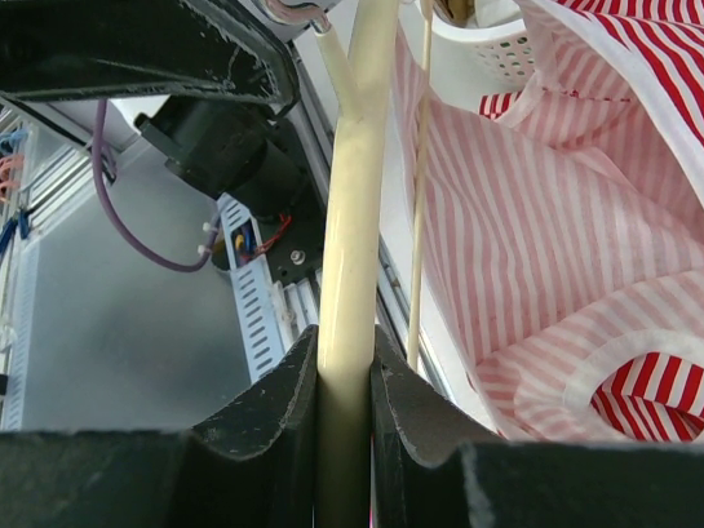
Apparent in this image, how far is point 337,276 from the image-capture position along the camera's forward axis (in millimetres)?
112

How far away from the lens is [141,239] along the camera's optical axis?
627mm

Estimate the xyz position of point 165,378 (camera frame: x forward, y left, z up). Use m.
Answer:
(0.493, 0.181, -0.112)

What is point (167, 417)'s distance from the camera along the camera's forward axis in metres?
0.471

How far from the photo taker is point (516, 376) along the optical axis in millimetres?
264

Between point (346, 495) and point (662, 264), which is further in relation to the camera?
point (662, 264)

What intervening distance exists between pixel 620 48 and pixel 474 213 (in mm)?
98

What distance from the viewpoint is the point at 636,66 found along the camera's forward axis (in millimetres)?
207

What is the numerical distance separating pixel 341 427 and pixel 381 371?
14mm

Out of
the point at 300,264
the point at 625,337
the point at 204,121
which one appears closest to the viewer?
the point at 625,337

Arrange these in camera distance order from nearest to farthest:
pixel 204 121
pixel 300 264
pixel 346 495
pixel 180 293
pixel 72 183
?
pixel 346 495 < pixel 204 121 < pixel 300 264 < pixel 180 293 < pixel 72 183

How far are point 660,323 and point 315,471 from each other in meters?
0.198

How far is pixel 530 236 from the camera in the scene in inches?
10.46

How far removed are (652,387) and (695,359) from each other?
0.022 m

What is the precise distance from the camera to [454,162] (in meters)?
0.260

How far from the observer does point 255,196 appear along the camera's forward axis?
45.4 cm

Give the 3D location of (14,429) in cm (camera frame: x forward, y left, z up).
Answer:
(60.9, 40.8, -20.0)

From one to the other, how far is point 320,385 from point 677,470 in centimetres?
7.9

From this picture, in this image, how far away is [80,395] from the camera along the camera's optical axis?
0.563 meters

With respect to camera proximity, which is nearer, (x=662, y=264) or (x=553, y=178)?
(x=662, y=264)

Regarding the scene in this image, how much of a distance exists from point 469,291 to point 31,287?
0.712 meters

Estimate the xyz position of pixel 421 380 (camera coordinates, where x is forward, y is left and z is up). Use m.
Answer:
(0.103, -0.014, -0.024)

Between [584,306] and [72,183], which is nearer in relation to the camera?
[584,306]
